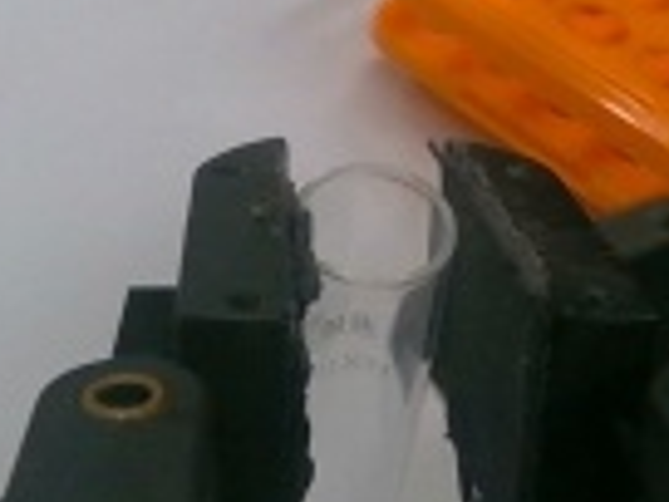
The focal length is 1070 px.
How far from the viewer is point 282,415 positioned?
0.084m

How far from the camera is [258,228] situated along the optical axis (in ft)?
0.307

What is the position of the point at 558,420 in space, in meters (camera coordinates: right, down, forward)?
(0.017, 0.013, 0.083)

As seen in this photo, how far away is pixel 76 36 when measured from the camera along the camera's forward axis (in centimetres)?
32.4

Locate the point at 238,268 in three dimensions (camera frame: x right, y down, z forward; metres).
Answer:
(-0.008, 0.001, 0.088)

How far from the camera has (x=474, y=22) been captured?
0.282 meters

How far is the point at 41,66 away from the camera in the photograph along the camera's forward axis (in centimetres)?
31.3

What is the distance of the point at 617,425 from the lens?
0.082 meters

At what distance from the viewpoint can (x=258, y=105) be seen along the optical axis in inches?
12.35

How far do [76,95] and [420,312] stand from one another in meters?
0.229

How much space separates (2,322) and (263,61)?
120 millimetres

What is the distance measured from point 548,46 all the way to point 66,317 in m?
0.138

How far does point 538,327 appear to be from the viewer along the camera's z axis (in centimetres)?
8.2

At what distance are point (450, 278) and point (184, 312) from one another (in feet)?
0.098

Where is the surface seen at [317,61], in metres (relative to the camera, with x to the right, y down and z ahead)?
(-0.006, -0.059, 0.330)

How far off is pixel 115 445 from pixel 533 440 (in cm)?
3.3

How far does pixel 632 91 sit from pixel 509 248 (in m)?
0.186

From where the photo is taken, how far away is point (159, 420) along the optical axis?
0.072 m

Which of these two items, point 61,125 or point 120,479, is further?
point 61,125
